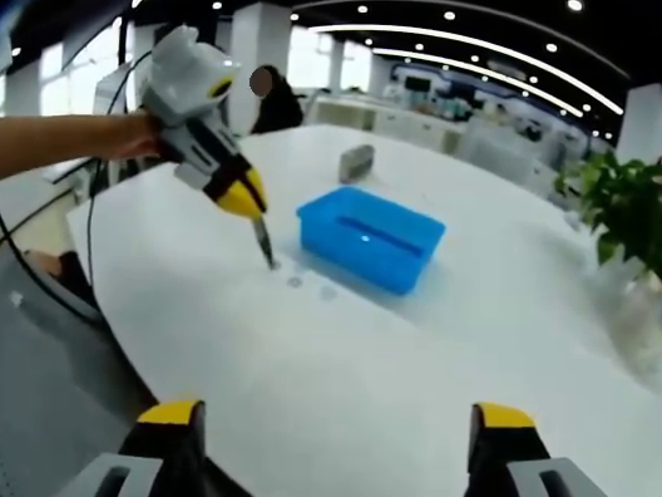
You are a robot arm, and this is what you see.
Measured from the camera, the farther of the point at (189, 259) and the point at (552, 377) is the point at (189, 259).
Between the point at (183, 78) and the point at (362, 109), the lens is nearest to the point at (183, 78).
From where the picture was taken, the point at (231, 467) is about 131 mm away.
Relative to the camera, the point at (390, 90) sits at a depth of 4245 mm.
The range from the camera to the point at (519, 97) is 3360 mm.
